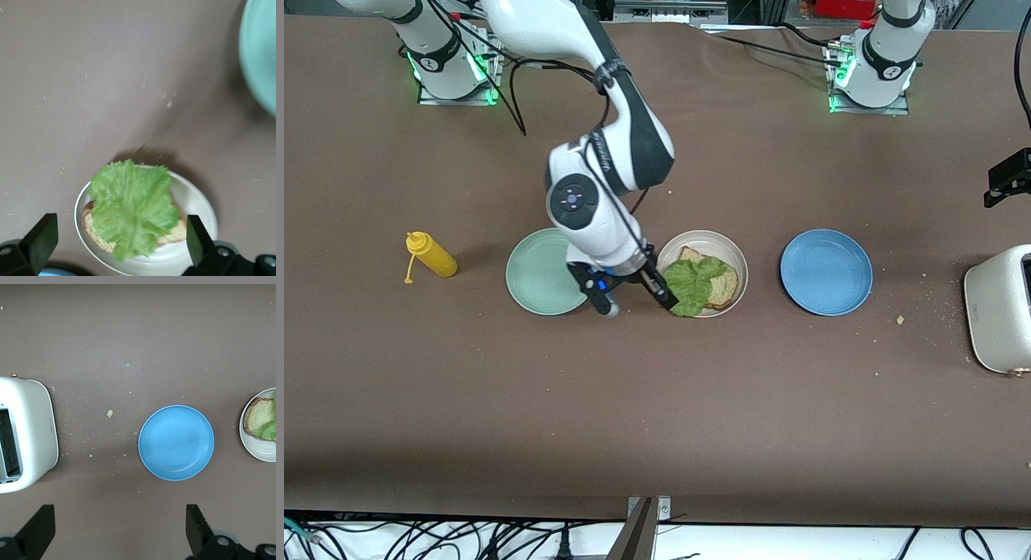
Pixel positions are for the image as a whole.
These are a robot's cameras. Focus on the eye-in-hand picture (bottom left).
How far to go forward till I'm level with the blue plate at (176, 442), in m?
That'd be 0.431 m.

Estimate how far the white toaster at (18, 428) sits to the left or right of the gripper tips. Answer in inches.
For the white toaster at (18, 428): 8.2 in to the left.

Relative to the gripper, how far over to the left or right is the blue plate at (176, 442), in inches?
About 4.7 in to the right, I think.

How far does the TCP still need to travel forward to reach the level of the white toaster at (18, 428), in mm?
Looks like 252 mm.

